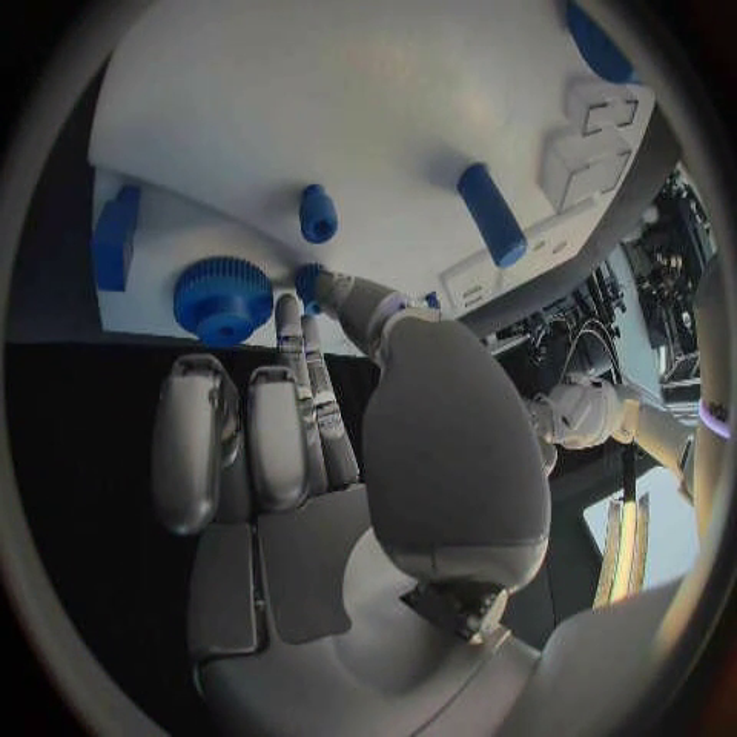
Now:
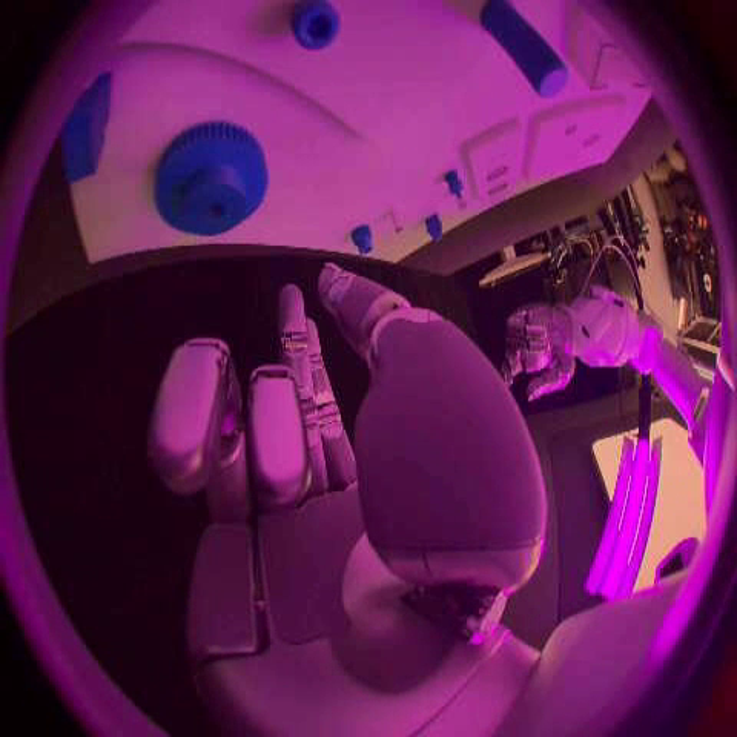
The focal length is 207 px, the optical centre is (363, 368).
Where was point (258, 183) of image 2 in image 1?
[263, 311]
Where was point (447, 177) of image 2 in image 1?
[427, 297]
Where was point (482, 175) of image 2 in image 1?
[459, 294]
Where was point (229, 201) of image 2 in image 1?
[238, 325]
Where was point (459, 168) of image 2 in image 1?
[438, 290]
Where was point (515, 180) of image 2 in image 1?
[489, 292]
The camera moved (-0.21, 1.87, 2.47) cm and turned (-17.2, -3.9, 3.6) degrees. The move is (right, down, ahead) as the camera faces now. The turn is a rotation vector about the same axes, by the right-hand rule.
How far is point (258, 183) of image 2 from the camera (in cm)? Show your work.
Match in image 1: (263, 311)
Lens distortion: too large to triangulate
Estimated depth ≈ 8.4 cm
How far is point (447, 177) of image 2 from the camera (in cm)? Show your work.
Match in image 1: (427, 297)
Lens distortion: too large to triangulate
Estimated depth ≈ 15.1 cm
